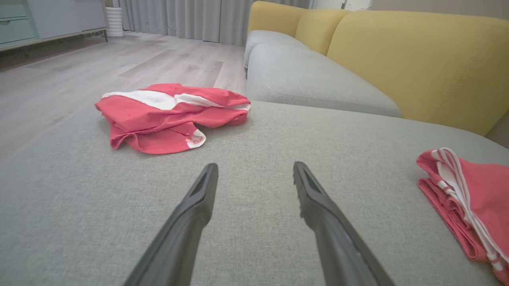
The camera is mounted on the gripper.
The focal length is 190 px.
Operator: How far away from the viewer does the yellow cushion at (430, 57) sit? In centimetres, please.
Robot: 67.8 centimetres.
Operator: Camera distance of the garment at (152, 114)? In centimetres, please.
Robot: 26.1 centimetres.
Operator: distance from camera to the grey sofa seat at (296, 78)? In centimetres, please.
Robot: 73.7 centimetres.
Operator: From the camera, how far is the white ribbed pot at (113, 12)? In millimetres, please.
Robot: 2475 millimetres.
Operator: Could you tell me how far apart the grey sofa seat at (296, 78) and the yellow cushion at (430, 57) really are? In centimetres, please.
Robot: 49.4 centimetres.
